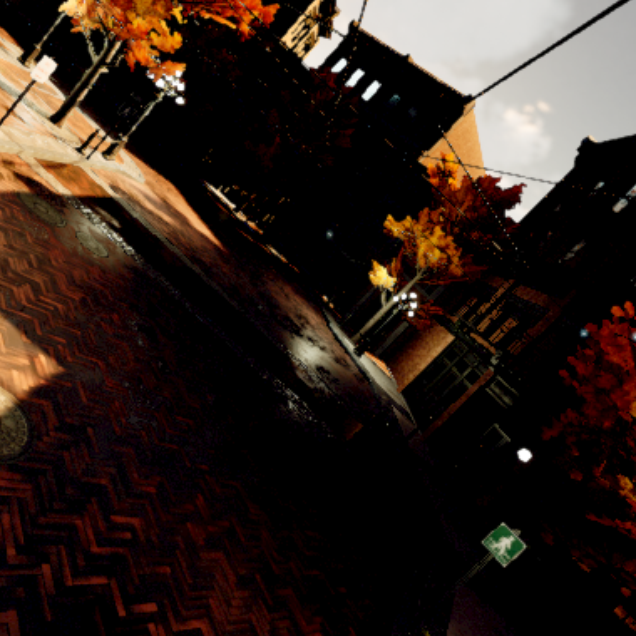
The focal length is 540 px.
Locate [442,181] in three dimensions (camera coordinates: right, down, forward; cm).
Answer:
(576, -649, 2518)

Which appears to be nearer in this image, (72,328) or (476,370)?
(72,328)

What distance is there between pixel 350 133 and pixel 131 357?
86.2 feet

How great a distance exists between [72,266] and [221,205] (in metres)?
23.8

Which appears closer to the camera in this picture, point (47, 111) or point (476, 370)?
point (47, 111)

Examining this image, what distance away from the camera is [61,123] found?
14812 mm

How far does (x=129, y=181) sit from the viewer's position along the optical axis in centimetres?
1721

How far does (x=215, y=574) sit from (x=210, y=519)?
2.48 ft

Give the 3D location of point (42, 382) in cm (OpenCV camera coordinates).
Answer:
(-307, 70, 580)

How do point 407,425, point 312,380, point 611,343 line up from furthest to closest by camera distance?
point 407,425 → point 312,380 → point 611,343

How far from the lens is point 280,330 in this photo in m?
16.9

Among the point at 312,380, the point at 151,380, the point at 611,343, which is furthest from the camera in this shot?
the point at 312,380

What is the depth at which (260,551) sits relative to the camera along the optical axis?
6.66 meters

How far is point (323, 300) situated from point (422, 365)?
878 centimetres

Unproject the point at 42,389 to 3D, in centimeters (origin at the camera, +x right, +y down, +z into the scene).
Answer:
(-302, 76, 572)

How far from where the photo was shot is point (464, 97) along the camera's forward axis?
3122cm

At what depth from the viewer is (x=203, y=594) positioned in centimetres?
532

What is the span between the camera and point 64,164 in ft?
42.3

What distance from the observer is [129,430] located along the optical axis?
21.0 ft

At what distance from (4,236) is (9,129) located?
17.0ft

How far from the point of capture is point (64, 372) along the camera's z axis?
6262mm

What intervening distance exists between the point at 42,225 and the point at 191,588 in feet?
22.1

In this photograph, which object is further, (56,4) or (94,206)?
(56,4)
